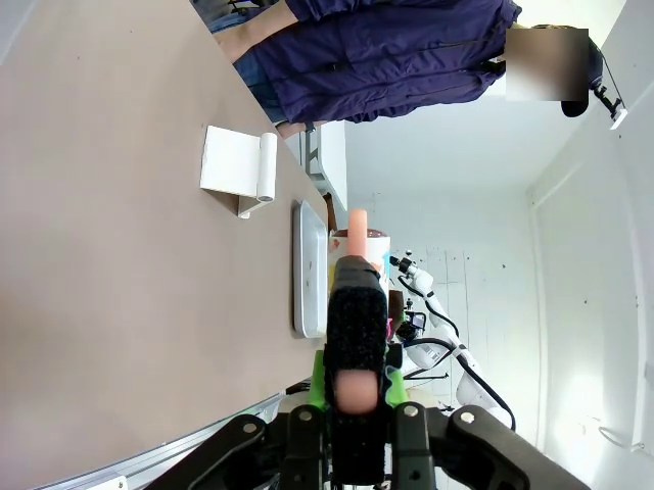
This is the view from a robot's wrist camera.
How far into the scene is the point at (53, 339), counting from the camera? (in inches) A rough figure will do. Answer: I'd estimate 10 in.
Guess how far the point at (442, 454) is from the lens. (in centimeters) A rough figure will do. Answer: Looks like 9 cm.
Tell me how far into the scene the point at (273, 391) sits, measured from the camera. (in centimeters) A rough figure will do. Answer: 70 cm from the camera.
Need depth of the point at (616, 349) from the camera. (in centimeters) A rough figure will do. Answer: Its depth is about 224 cm.
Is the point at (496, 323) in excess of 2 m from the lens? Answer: yes
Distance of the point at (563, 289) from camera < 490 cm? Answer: yes
